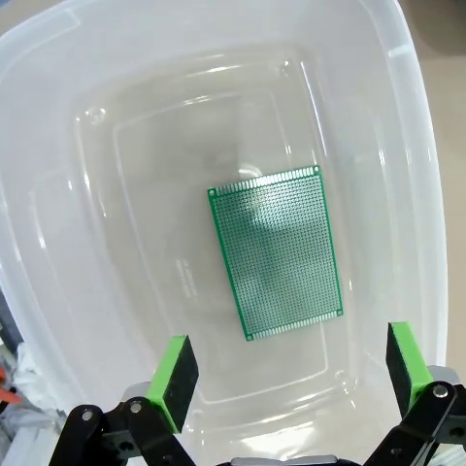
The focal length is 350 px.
Taking depth into account, the dotted green PCB at [276, 252] and the box at [423, 194] are 12.2 cm apart.
The width across the dotted green PCB at [276, 252] works out to 8.0 cm.
Of the dotted green PCB at [276, 252] and the box at [423, 194], the one farther from the camera is the dotted green PCB.
